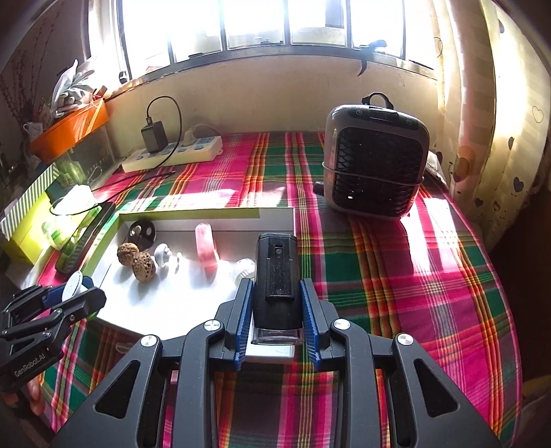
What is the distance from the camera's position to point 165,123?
45.2 cm

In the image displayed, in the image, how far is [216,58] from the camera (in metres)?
0.35

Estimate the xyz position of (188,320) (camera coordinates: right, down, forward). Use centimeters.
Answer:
(-7.9, 8.3, 17.4)

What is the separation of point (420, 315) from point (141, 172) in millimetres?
547

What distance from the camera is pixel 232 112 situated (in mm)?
446

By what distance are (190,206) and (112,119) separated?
473 mm

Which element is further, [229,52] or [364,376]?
[229,52]

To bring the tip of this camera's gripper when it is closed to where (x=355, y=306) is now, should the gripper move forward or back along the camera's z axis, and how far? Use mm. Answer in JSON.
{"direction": "forward", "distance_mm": 46}

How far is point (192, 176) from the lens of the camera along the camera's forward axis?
1.147ft

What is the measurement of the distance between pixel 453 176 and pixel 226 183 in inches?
16.08

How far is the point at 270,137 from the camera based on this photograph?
0.45 meters

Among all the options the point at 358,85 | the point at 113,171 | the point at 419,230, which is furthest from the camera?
the point at 113,171

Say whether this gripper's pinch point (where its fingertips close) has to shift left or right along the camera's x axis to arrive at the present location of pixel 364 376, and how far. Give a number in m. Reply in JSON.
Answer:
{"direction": "right", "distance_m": 0.028}

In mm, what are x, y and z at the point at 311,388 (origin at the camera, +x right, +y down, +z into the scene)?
(29, 121, 129)

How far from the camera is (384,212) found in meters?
0.23

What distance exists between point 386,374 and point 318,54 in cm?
51.8

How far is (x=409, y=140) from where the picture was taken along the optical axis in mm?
164

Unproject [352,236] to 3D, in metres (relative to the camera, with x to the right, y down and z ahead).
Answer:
(0.091, 0.006, 0.234)

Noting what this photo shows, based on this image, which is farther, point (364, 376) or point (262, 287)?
point (262, 287)

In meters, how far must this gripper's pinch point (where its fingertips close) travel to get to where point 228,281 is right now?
0.09

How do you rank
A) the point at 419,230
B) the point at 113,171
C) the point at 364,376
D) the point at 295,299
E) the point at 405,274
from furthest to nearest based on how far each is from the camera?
the point at 113,171, the point at 419,230, the point at 405,274, the point at 295,299, the point at 364,376

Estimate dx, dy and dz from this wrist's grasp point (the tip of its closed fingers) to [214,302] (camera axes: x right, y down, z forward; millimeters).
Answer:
(-57, 30, 58)

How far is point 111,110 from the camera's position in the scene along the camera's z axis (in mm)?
401

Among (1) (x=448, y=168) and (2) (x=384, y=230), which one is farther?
(1) (x=448, y=168)

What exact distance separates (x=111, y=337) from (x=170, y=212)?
0.16 m

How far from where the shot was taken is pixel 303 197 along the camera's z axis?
284 millimetres

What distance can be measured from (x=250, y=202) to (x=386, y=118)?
0.20 metres
